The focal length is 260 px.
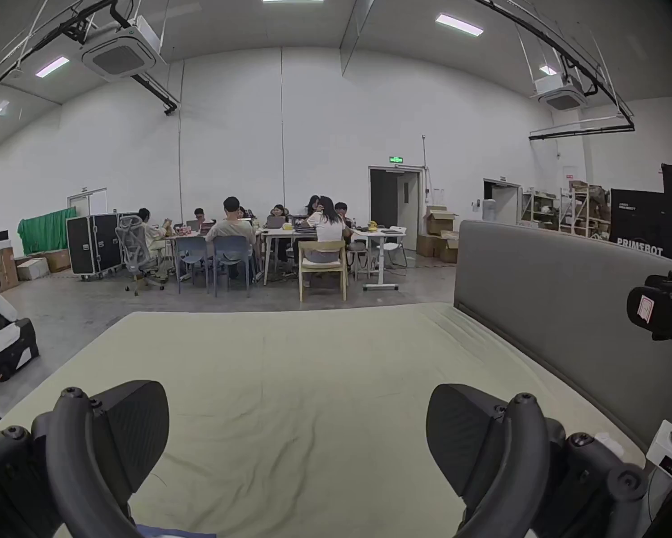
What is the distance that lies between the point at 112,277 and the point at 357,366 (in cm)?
537.6

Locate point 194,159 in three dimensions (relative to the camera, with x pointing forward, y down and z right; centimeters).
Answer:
(515.4, -267.6, -333.3)

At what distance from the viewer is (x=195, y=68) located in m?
4.547

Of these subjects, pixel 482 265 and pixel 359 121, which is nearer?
pixel 482 265

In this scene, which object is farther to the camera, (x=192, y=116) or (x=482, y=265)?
(x=192, y=116)

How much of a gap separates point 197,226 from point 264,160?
235.5cm

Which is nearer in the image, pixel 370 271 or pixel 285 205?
pixel 370 271

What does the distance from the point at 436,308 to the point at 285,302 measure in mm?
1944

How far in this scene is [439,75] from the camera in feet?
18.751

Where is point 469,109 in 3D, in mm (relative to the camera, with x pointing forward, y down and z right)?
(6111, -4653, 4152)

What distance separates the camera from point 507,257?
1.026 m

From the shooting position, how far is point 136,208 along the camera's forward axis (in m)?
5.085

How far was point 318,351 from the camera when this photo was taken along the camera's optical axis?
0.997m

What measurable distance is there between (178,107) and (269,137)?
2596mm

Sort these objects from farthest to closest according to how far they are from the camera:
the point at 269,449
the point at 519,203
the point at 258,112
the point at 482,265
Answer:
the point at 519,203 → the point at 258,112 → the point at 482,265 → the point at 269,449

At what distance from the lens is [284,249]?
4825mm

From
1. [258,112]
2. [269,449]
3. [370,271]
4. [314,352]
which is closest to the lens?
[269,449]

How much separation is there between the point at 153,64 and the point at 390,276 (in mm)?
4902

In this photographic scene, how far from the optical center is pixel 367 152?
232.91 inches

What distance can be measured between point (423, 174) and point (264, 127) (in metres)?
4.204

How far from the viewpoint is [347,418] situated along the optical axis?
0.639 metres

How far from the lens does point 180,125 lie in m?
4.868

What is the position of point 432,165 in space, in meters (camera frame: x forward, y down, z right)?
(6.304, -2.752, 2.661)
